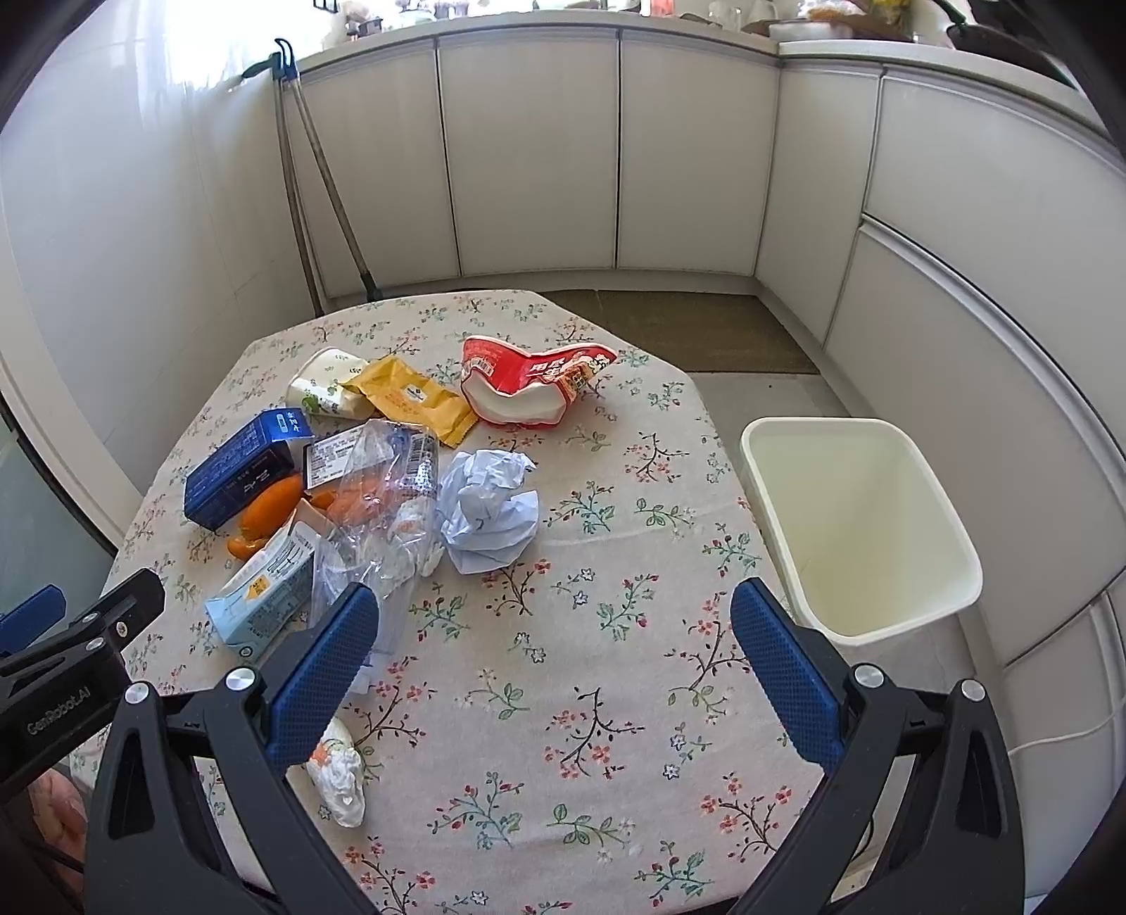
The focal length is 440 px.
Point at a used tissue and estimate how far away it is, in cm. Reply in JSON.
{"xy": [490, 522], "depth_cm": 26.8}
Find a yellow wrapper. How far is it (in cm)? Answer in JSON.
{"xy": [400, 392], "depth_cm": 38.8}
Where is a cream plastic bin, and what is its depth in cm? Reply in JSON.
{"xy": [873, 554], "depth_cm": 40.7}
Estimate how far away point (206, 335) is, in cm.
58.0
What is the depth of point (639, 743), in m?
0.204
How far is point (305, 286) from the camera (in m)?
0.903
